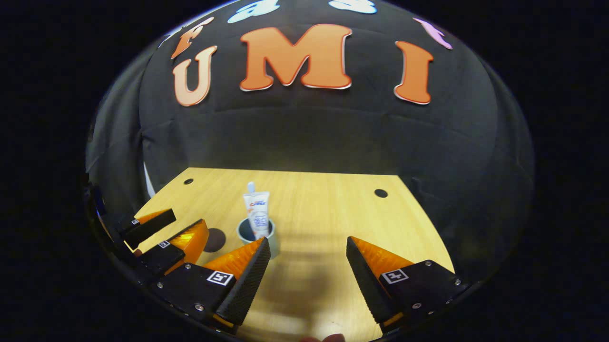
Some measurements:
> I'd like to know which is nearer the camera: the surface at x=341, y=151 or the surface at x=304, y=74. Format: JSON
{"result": "surface at x=304, y=74"}
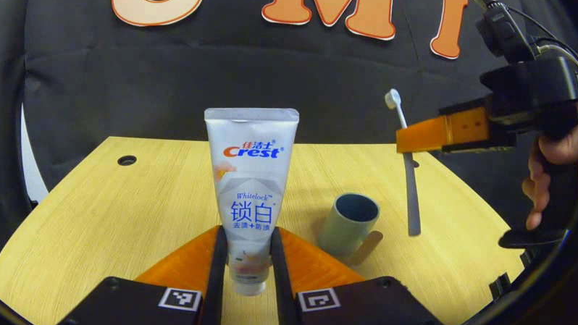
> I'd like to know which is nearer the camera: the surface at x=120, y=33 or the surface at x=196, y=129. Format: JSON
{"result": "surface at x=120, y=33"}
